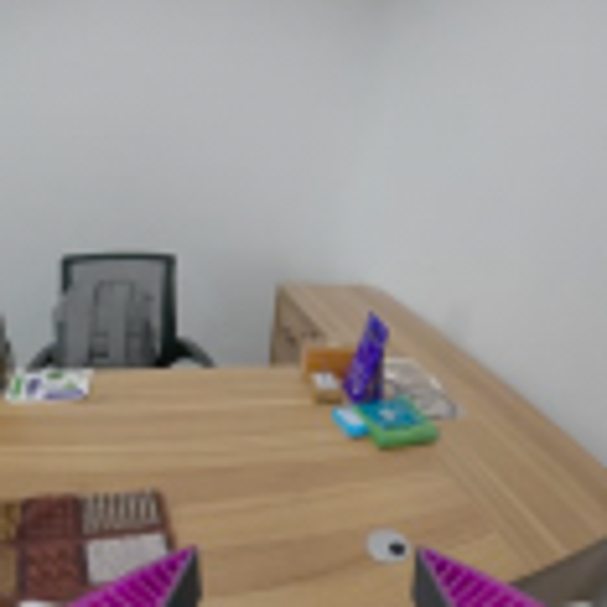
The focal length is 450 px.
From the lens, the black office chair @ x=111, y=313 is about 133.3 centimetres away.
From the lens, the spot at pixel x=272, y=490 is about 68.5 centimetres away.
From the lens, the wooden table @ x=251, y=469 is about 72.8 centimetres away.
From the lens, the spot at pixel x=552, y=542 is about 62.0 centimetres away.
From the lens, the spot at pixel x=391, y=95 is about 194.3 centimetres away.
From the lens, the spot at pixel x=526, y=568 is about 56.1 centimetres away.
